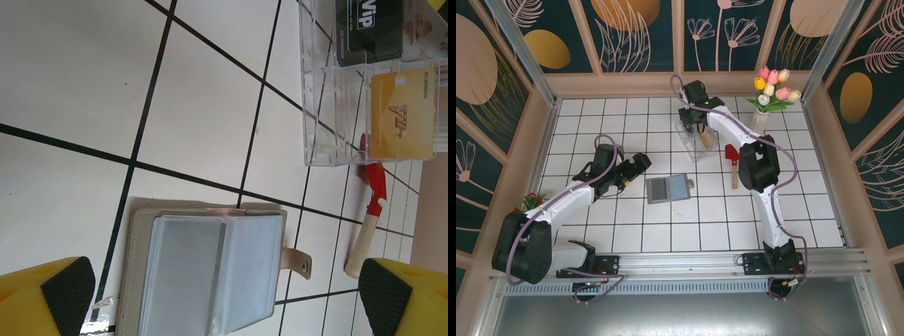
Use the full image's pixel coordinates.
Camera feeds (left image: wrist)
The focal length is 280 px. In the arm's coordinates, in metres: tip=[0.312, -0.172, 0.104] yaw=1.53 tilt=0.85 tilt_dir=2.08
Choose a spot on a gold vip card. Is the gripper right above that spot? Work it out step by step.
Gold vip card: at (399, 112)
Spot straight below the gripper: (112, 221)
Gap right in the image ≈ 0.259 m
Gap up in the image ≈ 0.082 m
Image right, in the arm's axes = (cos(yaw), sin(yaw)) = (cos(1.53), sin(1.53)) = (0.041, 0.999)
Image up, in the arm's axes = (-sin(yaw), cos(yaw)) = (-0.999, 0.041)
Move = gap right × image right + gap up × image up = 0.259 × (0.041, 0.999) + 0.082 × (-0.999, 0.041) = (-0.071, 0.262) m
Target = tip + move = (0.312, -0.172) + (-0.071, 0.262) = (0.241, 0.090) m
Distance to move = √((-0.071)² + 0.262²) = 0.271 m
Lined up (within 0.02 m)? 0.271 ≥ 0.02, so no
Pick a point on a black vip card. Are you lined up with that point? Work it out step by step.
Black vip card: at (369, 28)
Spot straight below the gripper: (112, 221)
Gap right in the image ≈ 0.223 m
Gap up in the image ≈ 0.159 m
Image right, in the arm's axes = (cos(yaw), sin(yaw)) = (cos(1.53), sin(1.53)) = (0.041, 0.999)
Image up, in the arm's axes = (-sin(yaw), cos(yaw)) = (-0.999, 0.041)
Move = gap right × image right + gap up × image up = 0.223 × (0.041, 0.999) + 0.159 × (-0.999, 0.041) = (-0.150, 0.229) m
Target = tip + move = (0.312, -0.172) + (-0.150, 0.229) = (0.162, 0.057) m
Distance to move = √((-0.150)² + 0.229²) = 0.274 m
Lined up (within 0.02 m)? 0.274 ≥ 0.02, so no
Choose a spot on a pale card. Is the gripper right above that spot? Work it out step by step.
Pale card: at (425, 28)
Spot straight below the gripper: (112, 221)
Gap right in the image ≈ 0.268 m
Gap up in the image ≈ 0.161 m
Image right, in the arm's axes = (cos(yaw), sin(yaw)) = (cos(1.53), sin(1.53)) = (0.041, 0.999)
Image up, in the arm's axes = (-sin(yaw), cos(yaw)) = (-0.999, 0.041)
Move = gap right × image right + gap up × image up = 0.268 × (0.041, 0.999) + 0.161 × (-0.999, 0.041) = (-0.150, 0.274) m
Target = tip + move = (0.312, -0.172) + (-0.150, 0.274) = (0.162, 0.102) m
Distance to move = √((-0.150)² + 0.274²) = 0.312 m
Lined up (within 0.02 m)? 0.312 ≥ 0.02, so no
